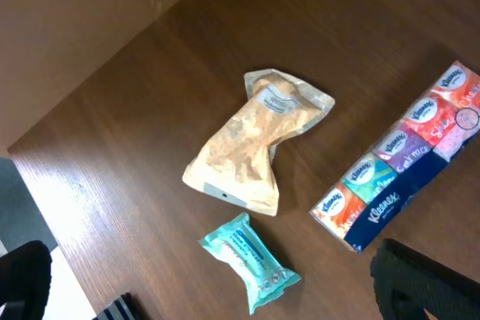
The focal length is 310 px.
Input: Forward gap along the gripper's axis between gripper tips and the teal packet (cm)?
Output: 24
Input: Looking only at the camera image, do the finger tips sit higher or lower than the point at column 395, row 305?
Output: Higher.
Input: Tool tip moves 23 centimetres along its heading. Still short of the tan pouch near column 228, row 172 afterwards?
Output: Yes.
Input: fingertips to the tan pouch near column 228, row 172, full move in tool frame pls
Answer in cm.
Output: 1 right, then 16 down, then 32 forward
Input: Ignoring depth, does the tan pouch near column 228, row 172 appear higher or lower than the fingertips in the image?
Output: Higher.
